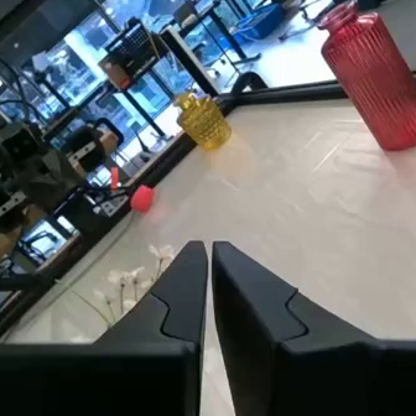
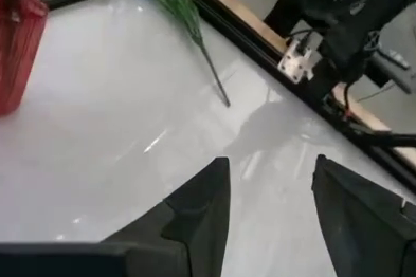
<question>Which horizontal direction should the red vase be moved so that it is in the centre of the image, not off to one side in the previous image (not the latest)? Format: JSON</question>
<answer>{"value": "left"}</answer>
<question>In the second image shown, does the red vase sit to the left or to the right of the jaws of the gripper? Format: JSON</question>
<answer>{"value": "left"}</answer>
